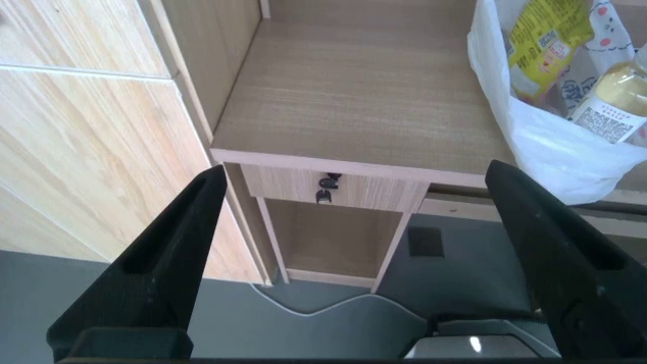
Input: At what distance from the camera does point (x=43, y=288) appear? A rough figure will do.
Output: Approximately 41 in.
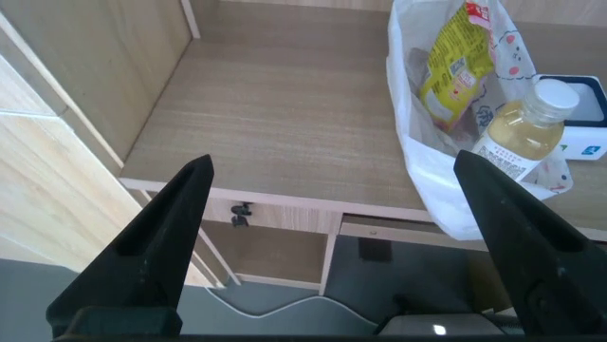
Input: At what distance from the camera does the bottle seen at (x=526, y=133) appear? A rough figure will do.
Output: Approximately 12 in.
